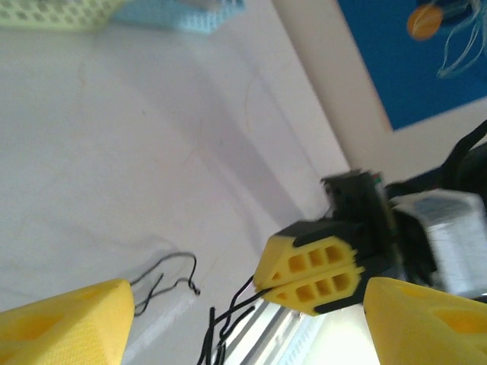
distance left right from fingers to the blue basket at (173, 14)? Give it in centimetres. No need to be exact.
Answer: Centering the tool tip on the blue basket at (173, 14) calls for a sideways translation of 10 cm to the left.
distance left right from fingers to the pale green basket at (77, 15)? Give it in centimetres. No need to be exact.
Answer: Centering the tool tip on the pale green basket at (77, 15) calls for a sideways translation of 18 cm to the left.
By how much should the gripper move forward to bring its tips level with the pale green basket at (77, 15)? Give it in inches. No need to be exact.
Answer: The axial distance from the jaws to the pale green basket at (77, 15) is 11 in.
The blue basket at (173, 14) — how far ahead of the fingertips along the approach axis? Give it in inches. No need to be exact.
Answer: The forward offset of the blue basket at (173, 14) from the gripper's fingertips along the tool axis is 16 in.
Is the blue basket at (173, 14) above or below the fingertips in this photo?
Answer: The blue basket at (173, 14) appears above the fingertips in the photo.
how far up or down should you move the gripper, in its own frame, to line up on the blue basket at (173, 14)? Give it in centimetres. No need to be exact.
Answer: The up/down offset of the blue basket at (173, 14) from the tool axis, in gripper coordinates, is 10 cm up.
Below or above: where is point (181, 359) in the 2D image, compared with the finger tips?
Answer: Point (181, 359) appears below the finger tips in the 2D image.
